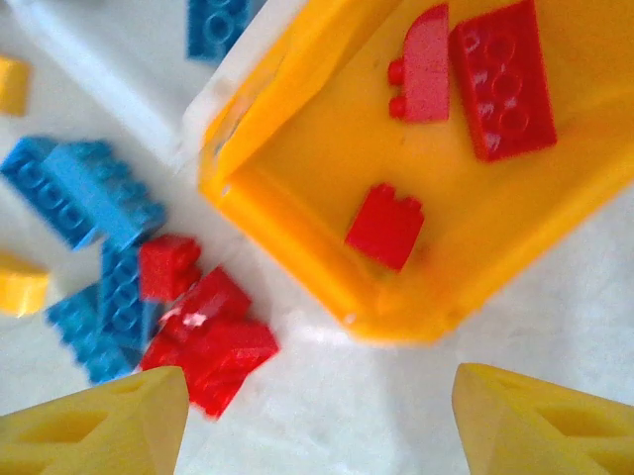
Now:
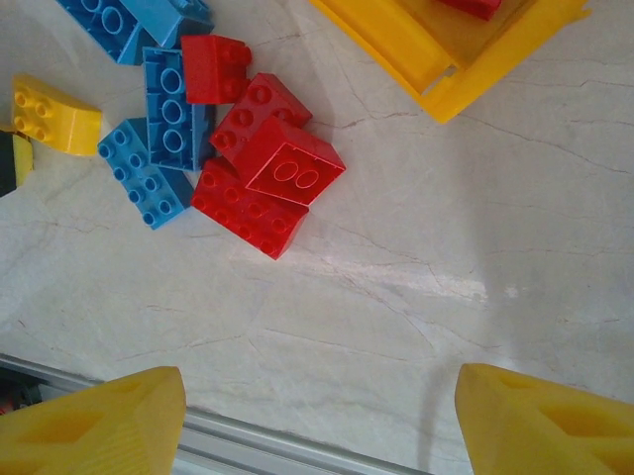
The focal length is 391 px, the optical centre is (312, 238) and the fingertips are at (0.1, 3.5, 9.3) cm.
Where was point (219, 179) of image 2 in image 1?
[167, 354]
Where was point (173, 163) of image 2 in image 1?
[124, 337]
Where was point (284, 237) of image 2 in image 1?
[225, 403]
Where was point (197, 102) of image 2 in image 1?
[151, 298]
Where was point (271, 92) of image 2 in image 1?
[219, 291]
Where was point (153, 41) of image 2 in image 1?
[109, 240]
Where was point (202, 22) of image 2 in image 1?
[156, 224]
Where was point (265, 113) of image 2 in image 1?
[214, 308]
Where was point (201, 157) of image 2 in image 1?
[150, 332]
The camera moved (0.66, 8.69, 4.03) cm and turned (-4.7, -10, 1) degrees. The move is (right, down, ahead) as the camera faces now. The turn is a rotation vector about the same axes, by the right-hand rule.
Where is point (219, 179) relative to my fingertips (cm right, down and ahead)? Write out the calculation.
In image 1: (167, 354)
Lens distortion: small
Corrected for the turn = (167, 354) rotated by (4.7, 10, -1) degrees = (244, 317)
Disparity in y = 317 − 179 = 138 px
Pixels from centre = 317 − 238 = 79 px
Depth = (focal length × move down − pixels from centre × move ahead) ÷ disparity = (391 × 8.69 − 79 × 4.03) ÷ 138 = (3397.79 − 318.37) ÷ 138 = 3079.42 ÷ 138 = 22.3 cm
Right of the camera = (x − centre x) × depth ÷ focal length = (219 − 312) × 22.3 ÷ 391 = -5.3 cm
Down from the camera = (y − centre y) × depth ÷ focal length = (179 − 238) × 22.3 ÷ 391 = -3.4 cm
From the fingertips = (right, down, depth) − fingertips = (-5.3, -3.4, 22.3) − (0.1, 3.5, 9.3) = (-5.4, -6.9, 13.0) cm
Would closing now pinch that exact spot? no
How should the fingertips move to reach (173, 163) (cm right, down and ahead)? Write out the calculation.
In image 1: (124, 337)
Lens distortion: small
Corrected for the turn = (124, 337) rotated by (4.7, 10, -1) degrees = (206, 301)
Disparity in y = 301 − 163 = 138 px
Pixels from centre = 301 − 238 = 63 px
Depth = (focal length × move down − pixels from centre × move ahead) ÷ disparity = (391 × 8.69 − 63 × 4.03) ÷ 138 = (3397.79 − 253.89) ÷ 138 = 3143.9 ÷ 138 = 22.8 cm
Right of the camera = (x − centre x) × depth ÷ focal length = (173 − 312) × 22.8 ÷ 391 = -8.1 cm
Down from the camera = (y − centre y) × depth ÷ focal length = (163 − 238) × 22.8 ÷ 391 = -4.4 cm
From the fingertips = (right, down, depth) − fingertips = (-8.1, -4.4, 22.8) − (0.1, 3.5, 9.3) = (-8.2, -7.9, 13.5) cm
Would closing now pinch that exact spot? no
